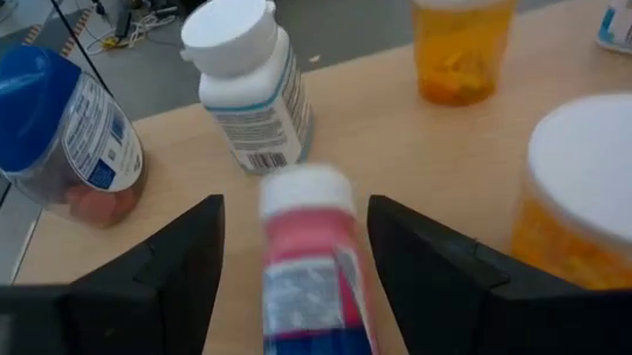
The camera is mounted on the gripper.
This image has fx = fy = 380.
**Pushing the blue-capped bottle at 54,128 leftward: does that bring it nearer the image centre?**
no

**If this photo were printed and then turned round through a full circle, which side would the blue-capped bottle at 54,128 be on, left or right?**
left

